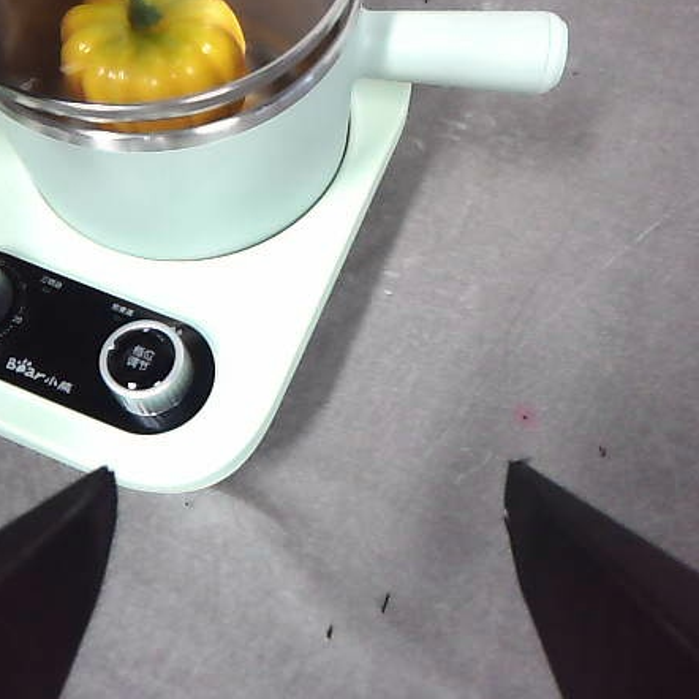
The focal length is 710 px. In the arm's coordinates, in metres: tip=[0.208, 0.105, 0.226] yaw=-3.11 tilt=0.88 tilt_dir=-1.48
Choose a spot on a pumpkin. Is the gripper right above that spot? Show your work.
Pumpkin: at (151, 35)
Spot straight below the gripper: (341, 621)
Offset right in the picture ≈ -0.073 m
Offset up in the picture ≈ 0.216 m
Picture right, in the arm's axes = (cos(yaw), sin(yaw)) = (cos(-3.11), sin(-3.11)) = (-1.000, -0.032)
Picture up, in the arm's axes = (-sin(yaw), cos(yaw)) = (0.032, -1.000)
Move = offset right × picture right + offset up × picture up = -0.073 × (-1.000, -0.032) + 0.216 × (0.032, -1.000) = (0.080, -0.214) m
New position = tip + move = (0.208, 0.105) + (0.080, -0.214) = (0.288, -0.109) m
Distance to move = √(0.080² + (-0.214)²) = 0.228 m
Lined up (within 0.02 m)? 0.228 ≥ 0.02, so no
